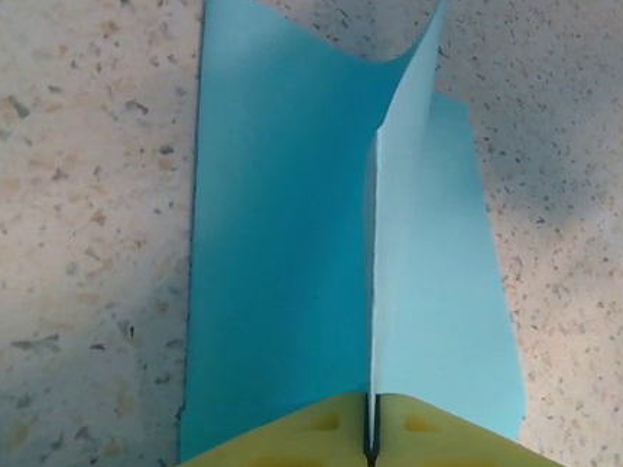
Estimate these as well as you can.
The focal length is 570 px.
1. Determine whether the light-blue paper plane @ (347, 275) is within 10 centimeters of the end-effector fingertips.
Yes
